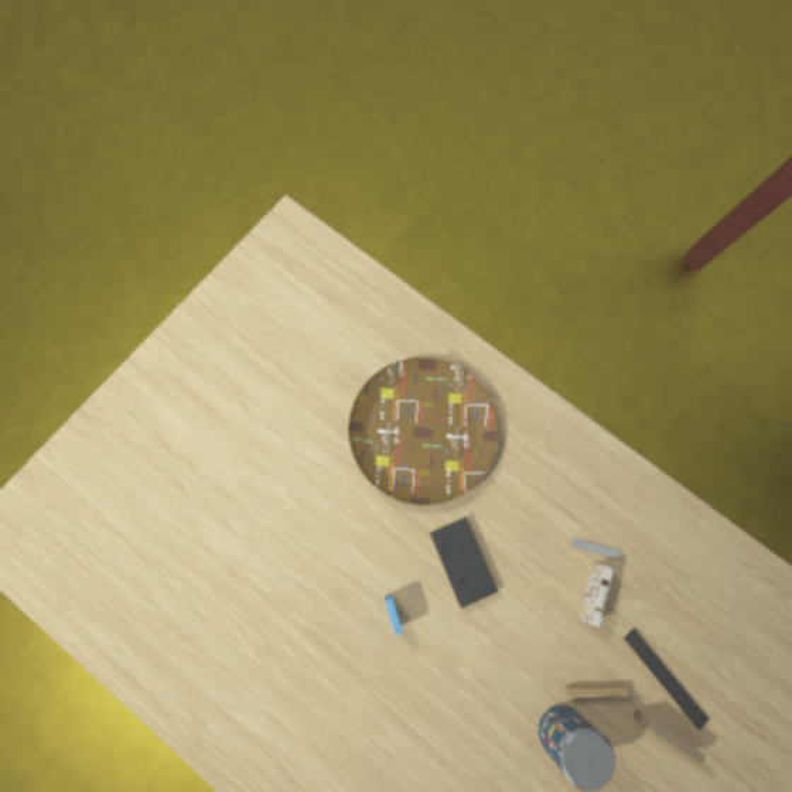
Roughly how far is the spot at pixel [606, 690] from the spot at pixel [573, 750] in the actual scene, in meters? 0.131 m
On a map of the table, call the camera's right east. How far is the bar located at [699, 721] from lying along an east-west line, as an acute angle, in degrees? 52 degrees
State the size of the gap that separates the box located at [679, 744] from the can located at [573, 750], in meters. 0.076 m
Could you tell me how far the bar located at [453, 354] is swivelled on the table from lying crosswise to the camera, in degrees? 46 degrees
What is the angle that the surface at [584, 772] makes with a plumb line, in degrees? 90 degrees
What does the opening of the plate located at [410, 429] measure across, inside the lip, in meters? 0.247 m
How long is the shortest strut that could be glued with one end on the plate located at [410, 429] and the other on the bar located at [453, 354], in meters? 0.021 m
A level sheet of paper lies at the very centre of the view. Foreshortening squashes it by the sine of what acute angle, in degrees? 76 degrees
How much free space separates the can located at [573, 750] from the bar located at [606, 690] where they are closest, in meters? 0.015 m
